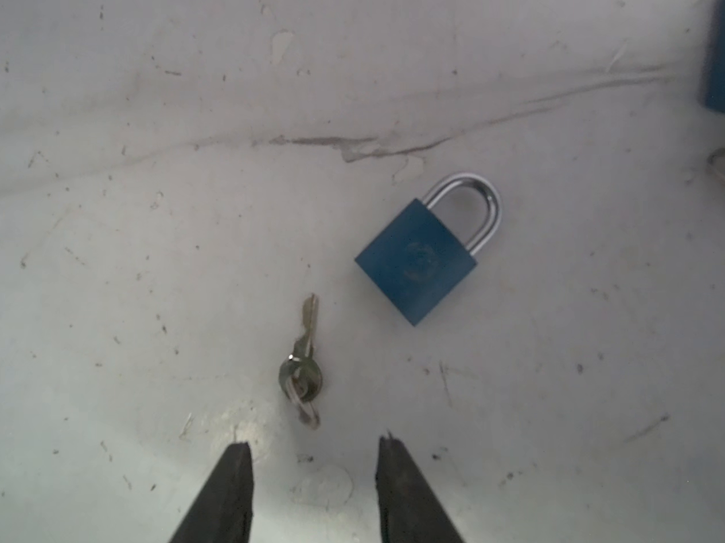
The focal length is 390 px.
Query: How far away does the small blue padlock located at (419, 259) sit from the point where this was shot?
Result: about 0.110 m
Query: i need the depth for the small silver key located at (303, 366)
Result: about 0.120 m
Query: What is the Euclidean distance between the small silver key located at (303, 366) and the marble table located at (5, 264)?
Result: about 0.108 m
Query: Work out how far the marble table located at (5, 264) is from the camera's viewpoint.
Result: about 0.117 m
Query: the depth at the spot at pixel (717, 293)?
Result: about 0.122 m
